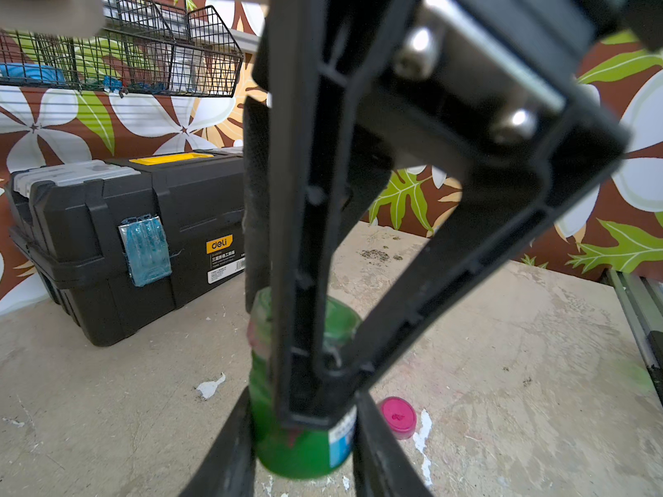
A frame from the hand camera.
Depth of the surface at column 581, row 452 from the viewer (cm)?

~26.9 cm

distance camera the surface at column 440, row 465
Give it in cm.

~24.5 cm

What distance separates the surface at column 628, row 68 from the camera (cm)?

~48.5 cm

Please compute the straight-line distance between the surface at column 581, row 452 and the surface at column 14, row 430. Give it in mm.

~510 mm

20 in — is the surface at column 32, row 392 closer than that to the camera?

yep

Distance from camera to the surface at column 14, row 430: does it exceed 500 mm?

nope

